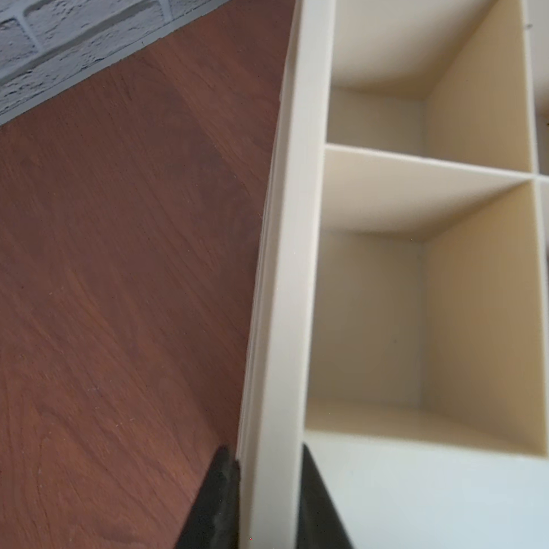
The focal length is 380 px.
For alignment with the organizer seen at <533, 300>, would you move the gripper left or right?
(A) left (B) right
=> B
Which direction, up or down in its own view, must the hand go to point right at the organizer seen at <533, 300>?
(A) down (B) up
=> B
